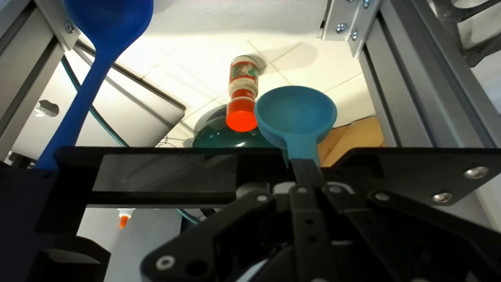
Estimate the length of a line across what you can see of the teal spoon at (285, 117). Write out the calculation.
Actual size ≈ 5.9 cm
Opposite edges: (255, 106), (327, 134)
Size in the image = √((327 - 255)² + (134 - 106)²) = 77 px
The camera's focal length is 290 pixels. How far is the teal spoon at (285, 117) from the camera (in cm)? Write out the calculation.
Distance from the camera = focal length × actual size / size in the image = 290 × 5.9 / 77 = 22.2 cm
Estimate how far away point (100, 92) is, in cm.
47.4
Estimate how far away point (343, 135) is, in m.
0.569
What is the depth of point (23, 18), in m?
0.275
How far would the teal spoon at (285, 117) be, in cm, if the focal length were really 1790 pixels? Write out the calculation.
Distance from the camera = focal length × actual size / size in the image = 1790 × 5.9 / 77 = 137.2 cm
